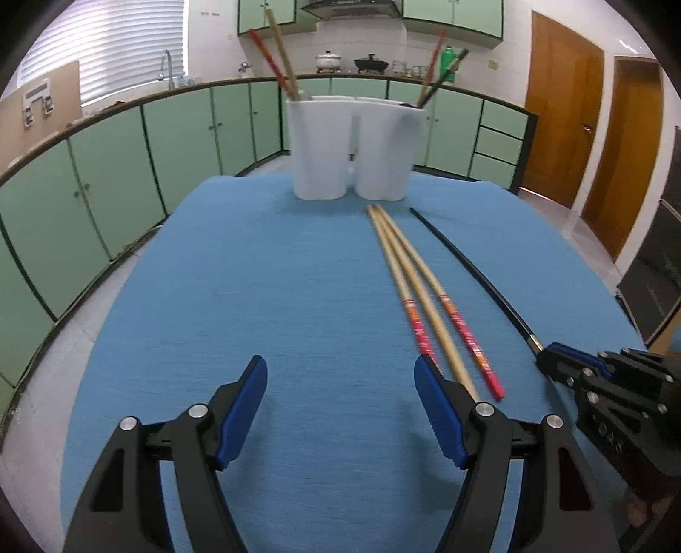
Input: Camera-wise, the surface at (272, 279) or the surface at (199, 171), which is closer? Use a full sentence.
Output: Of the surface at (199, 171) and the surface at (272, 279), the one nearer the lens is the surface at (272, 279).
Input: Please give distance of the surface at (272, 279) from the surface at (387, 277). I need it in mm. A rough figure will do. Use a full sentence.
Output: The Euclidean distance from the surface at (272, 279) to the surface at (387, 277) measures 92 millimeters.
Input: What's the depth of the surface at (459, 147) in this frame in mm? A rough figure will do. Use a full sentence.
Output: The distance between the lens and the surface at (459, 147) is 1665 millimeters.
Input: What distance is the surface at (361, 500) from the camera at in mm? A rough figure will do. Use a full sentence.
Output: The estimated depth of the surface at (361, 500) from the camera is 93 millimeters.
Input: Estimate the camera's range to the surface at (150, 218). I need it in mm. A rough figure will do. Use a full sentence.
Output: The surface at (150, 218) is at a depth of 1125 millimeters.
Input: How much distance lies between the surface at (370, 200) and the surface at (199, 171), point to point in mm? A rough figure will do. Use a full sentence.
Output: The real-world distance between the surface at (370, 200) and the surface at (199, 171) is approximately 1513 millimeters.
Input: What's the depth to the surface at (387, 277) in mm? A rough figure will do. Use a full sentence.
Output: Seen from the camera, the surface at (387, 277) lies at a depth of 206 millimeters.
